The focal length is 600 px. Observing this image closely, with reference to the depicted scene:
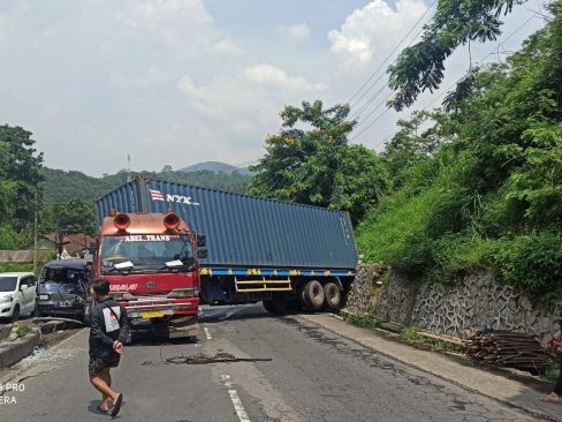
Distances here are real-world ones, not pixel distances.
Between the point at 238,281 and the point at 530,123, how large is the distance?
29.0ft

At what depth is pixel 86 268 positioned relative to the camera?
57.2 ft

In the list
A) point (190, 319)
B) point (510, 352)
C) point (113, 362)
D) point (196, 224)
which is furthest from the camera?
point (196, 224)

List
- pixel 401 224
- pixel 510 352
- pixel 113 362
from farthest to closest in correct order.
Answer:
pixel 401 224 > pixel 510 352 > pixel 113 362

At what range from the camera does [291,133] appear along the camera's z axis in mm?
34246

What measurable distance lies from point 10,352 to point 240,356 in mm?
3875

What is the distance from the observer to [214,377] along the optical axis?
28.2ft

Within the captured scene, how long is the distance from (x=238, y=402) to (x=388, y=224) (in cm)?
2097

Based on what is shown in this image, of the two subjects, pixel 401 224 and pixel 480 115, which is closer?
pixel 480 115

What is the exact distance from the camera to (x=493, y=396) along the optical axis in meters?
7.86

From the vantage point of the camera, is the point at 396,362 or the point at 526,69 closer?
the point at 396,362

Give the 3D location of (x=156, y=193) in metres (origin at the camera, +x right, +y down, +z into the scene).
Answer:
(-3.26, -0.47, 15.66)

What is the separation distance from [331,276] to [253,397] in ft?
45.6

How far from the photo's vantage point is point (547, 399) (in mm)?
7639

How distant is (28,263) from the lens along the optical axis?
5727cm

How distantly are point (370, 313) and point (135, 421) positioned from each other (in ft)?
44.5

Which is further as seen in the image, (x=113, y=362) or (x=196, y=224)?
(x=196, y=224)

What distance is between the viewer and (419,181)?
29.2m

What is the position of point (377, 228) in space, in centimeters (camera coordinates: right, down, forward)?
(447, 83, 2822)

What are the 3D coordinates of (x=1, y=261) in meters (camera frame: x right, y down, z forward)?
(-25.84, 4.64, 55.23)

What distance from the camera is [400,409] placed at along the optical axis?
6889mm

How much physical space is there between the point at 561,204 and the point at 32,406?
1003cm

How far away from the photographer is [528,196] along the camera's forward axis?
41.0 ft
